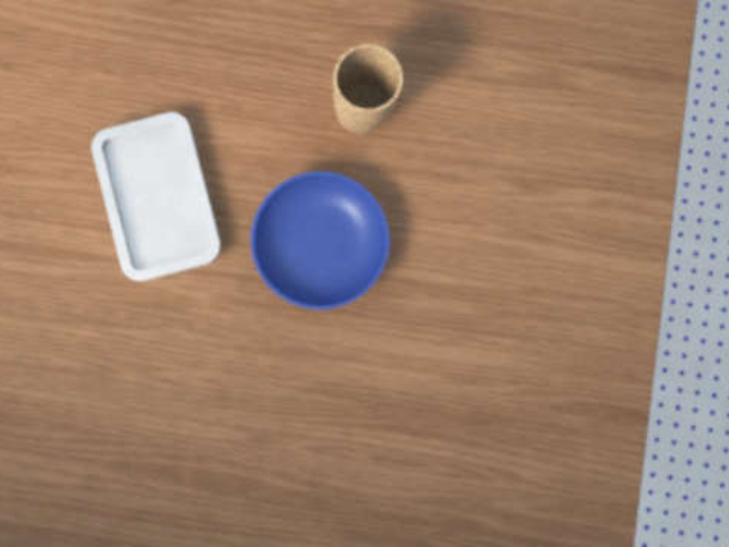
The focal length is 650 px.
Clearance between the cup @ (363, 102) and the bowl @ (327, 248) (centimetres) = 4.0
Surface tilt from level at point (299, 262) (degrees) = 1
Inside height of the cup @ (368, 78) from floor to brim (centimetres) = 6.7
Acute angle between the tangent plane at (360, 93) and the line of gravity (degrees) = 90
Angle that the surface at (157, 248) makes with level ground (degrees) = 0
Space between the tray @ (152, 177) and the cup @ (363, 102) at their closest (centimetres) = 12.0
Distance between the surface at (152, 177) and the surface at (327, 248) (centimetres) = 15.8
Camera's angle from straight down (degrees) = 6
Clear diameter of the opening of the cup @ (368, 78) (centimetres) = 4.7
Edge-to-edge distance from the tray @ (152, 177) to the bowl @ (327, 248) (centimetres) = 2.7
